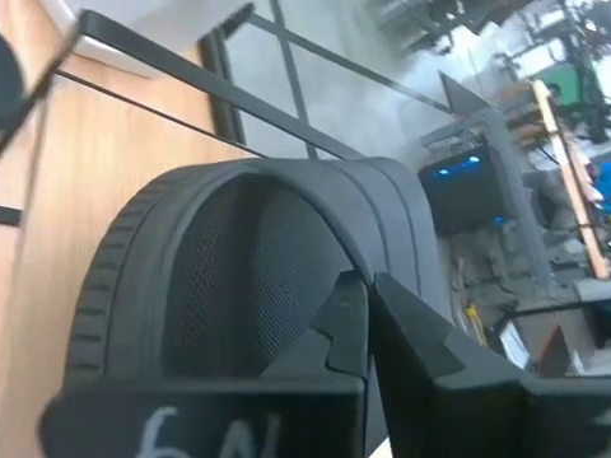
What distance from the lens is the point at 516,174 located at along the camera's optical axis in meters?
2.673

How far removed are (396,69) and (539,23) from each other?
166.7 centimetres

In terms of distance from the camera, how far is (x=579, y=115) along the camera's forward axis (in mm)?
2938

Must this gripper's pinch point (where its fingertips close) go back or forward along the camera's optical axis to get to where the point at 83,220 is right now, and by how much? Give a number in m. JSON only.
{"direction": "forward", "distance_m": 0.039}

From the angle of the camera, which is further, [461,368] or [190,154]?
[190,154]

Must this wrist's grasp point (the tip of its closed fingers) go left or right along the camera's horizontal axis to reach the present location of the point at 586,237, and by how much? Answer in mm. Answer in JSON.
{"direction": "right", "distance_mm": 1734}

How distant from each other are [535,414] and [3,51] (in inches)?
12.77

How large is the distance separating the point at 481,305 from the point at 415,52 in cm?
218.5

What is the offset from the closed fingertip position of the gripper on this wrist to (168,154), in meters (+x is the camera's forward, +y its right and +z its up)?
(0.075, -0.074, 0.051)

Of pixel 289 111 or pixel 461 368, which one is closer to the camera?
pixel 461 368

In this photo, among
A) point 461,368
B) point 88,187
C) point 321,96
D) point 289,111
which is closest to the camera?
point 461,368

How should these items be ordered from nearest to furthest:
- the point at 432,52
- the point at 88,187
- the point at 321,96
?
1. the point at 88,187
2. the point at 321,96
3. the point at 432,52

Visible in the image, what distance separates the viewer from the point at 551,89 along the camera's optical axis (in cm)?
293.4

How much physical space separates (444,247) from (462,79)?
205.3 cm

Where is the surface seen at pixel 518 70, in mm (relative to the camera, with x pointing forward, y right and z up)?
(3814, 2009, 1494)

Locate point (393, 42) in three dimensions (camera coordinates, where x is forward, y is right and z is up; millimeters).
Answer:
(3232, 698, 1471)

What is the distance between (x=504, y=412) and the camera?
1.55 inches

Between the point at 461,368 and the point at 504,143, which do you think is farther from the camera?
the point at 504,143

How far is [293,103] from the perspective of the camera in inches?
81.31

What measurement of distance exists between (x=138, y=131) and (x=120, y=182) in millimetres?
26

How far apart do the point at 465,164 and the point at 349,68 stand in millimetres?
1001

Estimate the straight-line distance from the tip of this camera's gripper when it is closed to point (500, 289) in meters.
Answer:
3.268

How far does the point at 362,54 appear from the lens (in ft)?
9.127

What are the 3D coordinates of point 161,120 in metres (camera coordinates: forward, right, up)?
(0.186, -0.064, 0.048)

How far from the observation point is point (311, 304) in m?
0.119

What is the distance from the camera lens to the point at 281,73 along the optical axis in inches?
81.33

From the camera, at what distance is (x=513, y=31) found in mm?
3813
